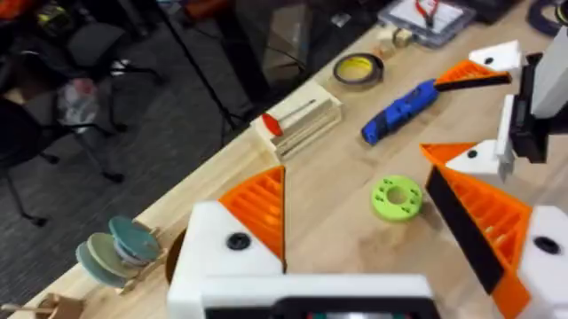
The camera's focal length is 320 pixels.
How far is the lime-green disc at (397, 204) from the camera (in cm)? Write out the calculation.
True size ≈ 8.7 cm
Opposite edges: (397, 175), (397, 221)
Size in pixels = 221 − 175 = 46 px
Depth = focal length × true size / size in pixels = 320 × 8.7 / 46 = 60.5 cm
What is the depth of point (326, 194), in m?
0.653
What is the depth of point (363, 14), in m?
2.309
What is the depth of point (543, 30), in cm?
71.7
